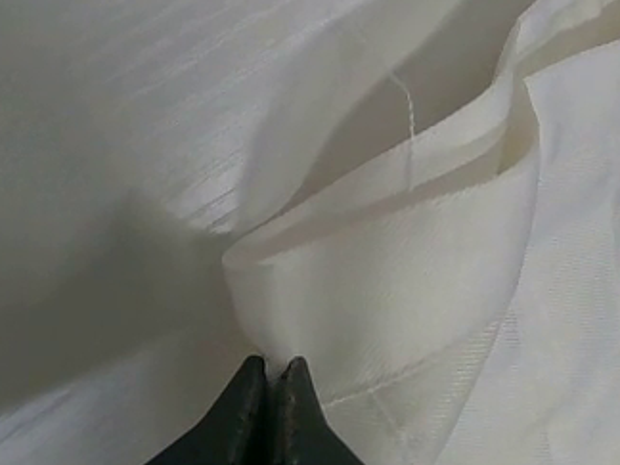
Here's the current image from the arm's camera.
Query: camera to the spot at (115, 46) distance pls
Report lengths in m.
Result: around 0.133 metres
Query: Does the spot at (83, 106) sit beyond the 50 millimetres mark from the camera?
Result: yes
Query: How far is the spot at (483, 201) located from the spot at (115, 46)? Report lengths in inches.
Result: around 3.7 inches
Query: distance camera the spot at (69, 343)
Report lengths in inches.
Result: around 5.6 inches
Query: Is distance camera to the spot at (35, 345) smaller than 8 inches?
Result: yes
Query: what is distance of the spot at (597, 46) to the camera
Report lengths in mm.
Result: around 203 millimetres
